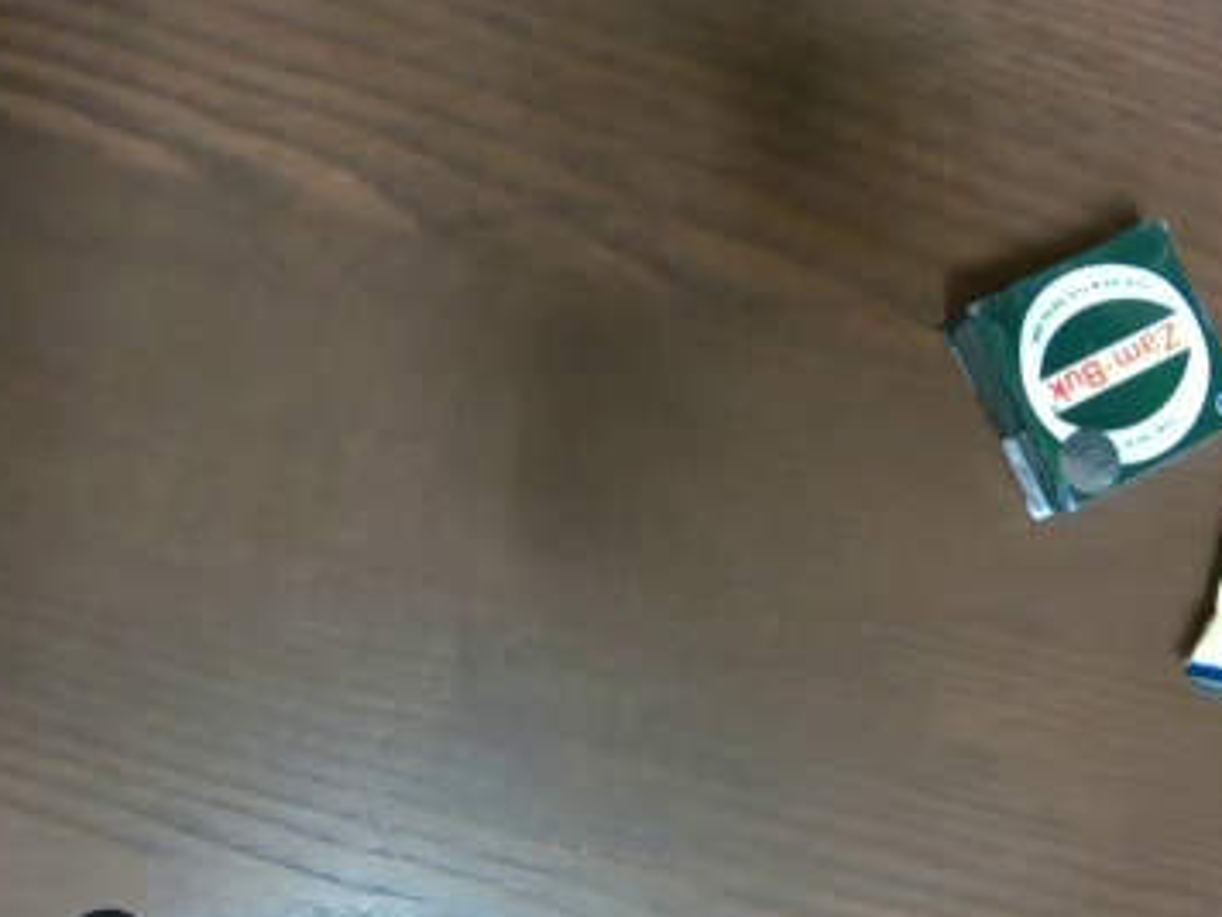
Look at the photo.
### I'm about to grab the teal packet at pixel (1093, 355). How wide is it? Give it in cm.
roughly 6.6cm

